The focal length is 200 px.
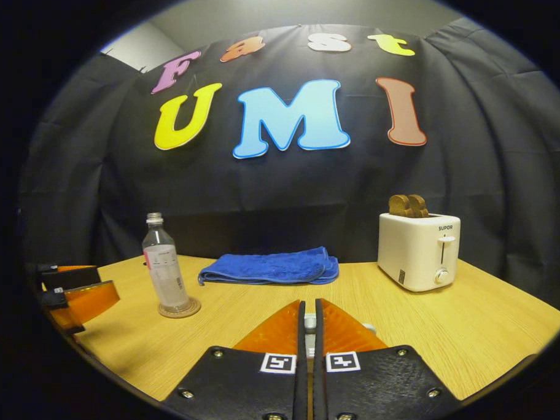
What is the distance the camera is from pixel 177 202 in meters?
0.623

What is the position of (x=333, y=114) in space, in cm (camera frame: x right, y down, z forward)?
(14.9, -32.9, 51.0)

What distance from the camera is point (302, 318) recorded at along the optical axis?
10.4 cm

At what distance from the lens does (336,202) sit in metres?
0.522

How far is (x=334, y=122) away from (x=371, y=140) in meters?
0.126

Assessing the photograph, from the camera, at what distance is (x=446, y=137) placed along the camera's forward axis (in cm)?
43.9

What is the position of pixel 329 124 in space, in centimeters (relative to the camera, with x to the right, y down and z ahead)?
(13.6, -28.6, 51.3)

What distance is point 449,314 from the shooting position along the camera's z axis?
0.176m

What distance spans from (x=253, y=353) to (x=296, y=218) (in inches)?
19.31

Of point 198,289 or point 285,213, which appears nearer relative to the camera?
point 198,289

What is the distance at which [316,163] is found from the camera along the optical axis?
526 mm

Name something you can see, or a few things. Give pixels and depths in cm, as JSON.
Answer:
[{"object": "lid knob", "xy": [310, 323], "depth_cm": 9.8}]

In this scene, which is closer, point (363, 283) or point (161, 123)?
point (363, 283)

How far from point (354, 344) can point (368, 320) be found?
22.9 centimetres

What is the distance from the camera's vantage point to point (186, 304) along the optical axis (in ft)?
0.962

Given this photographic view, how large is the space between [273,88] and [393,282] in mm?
736

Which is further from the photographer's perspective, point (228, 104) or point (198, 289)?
point (228, 104)

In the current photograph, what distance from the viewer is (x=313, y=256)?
496mm
